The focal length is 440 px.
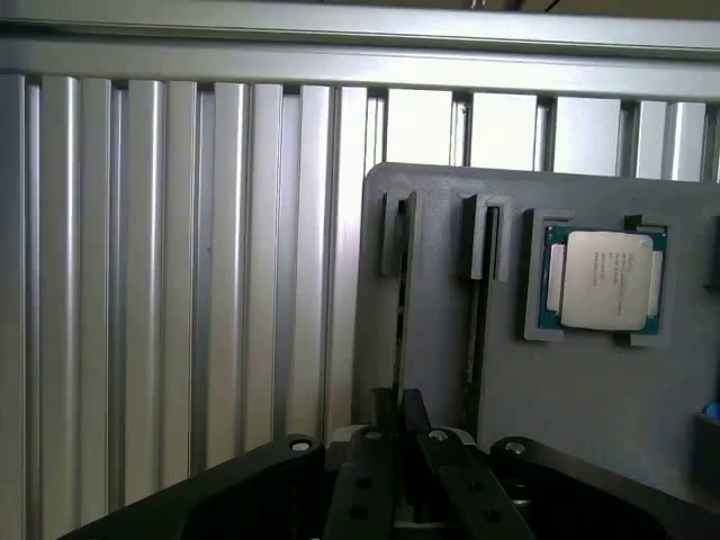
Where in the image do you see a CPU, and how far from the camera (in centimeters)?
(604, 280), 18.9 centimeters

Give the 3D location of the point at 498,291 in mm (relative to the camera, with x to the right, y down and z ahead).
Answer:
(64, 8, 203)

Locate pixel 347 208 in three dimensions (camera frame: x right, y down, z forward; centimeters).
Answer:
(-0.6, -3.1, 20.8)

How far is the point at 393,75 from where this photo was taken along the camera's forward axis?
0.675 feet

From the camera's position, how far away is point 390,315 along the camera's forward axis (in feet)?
0.681

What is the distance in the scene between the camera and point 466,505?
77 millimetres

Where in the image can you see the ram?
[399, 316]

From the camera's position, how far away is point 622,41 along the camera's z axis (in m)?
0.204

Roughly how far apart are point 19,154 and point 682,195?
0.310 metres

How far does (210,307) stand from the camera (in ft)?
0.692

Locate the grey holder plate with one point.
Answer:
(439, 372)

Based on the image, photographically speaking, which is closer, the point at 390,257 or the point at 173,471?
the point at 390,257

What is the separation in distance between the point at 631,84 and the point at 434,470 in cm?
20.7

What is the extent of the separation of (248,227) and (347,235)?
0.155 ft

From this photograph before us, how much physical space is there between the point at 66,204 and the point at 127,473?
0.435 ft

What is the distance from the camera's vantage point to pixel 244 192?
21.0 cm

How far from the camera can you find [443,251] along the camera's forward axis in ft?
0.666

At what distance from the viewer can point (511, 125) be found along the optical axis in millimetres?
207
